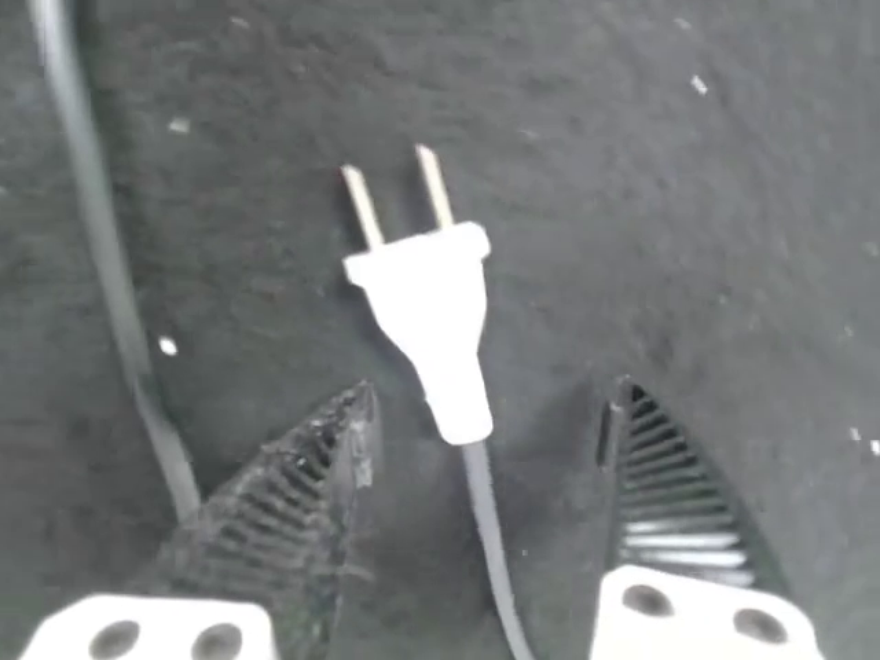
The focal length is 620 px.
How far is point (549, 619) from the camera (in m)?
0.15
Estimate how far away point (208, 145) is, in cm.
10.6
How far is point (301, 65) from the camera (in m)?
0.10
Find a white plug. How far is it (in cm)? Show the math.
Location: (422, 282)
Endpoints: (378, 323), (481, 262)
Size in the image = √((481 - 378)² + (323 - 262)²) = 120 px
True size ≈ 2.2 cm
Distance from the camera = focal length · true size / size in the image = 620 · 2.2 / 120 = 11.4 cm
